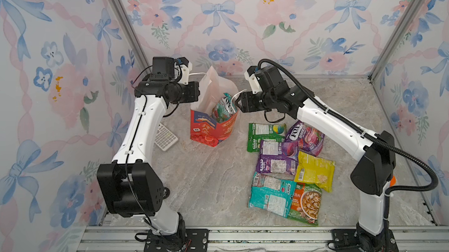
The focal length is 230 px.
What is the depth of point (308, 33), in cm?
107.3
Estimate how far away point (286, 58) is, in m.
1.184
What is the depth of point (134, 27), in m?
1.039
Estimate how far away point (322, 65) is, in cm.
121.8
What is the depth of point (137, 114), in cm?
51.9
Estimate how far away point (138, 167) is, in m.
0.434
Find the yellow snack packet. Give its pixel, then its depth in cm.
(309, 166), 88.2 cm
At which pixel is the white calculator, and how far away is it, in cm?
(165, 138), 98.0 cm
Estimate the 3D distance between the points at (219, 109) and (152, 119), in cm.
45.2
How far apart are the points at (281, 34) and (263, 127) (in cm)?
43.9
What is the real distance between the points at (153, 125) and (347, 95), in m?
0.953
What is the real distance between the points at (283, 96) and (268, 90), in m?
0.067
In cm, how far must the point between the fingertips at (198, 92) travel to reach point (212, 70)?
11.0
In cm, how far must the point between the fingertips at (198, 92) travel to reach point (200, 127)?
13.5
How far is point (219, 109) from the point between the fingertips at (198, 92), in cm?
14.6
